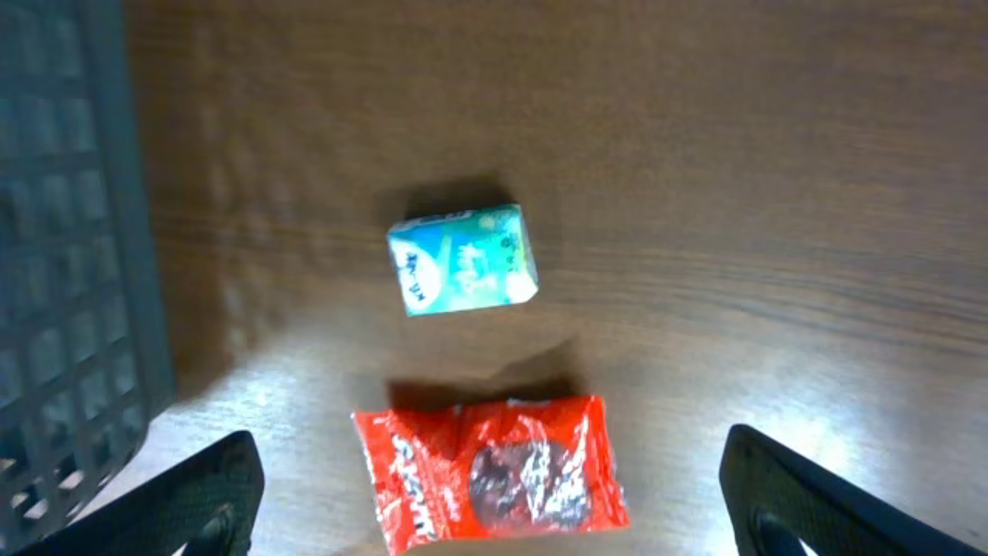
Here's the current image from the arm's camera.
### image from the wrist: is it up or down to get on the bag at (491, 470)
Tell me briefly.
Down, in the image.

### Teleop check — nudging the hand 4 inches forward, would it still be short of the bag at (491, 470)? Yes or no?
Yes.

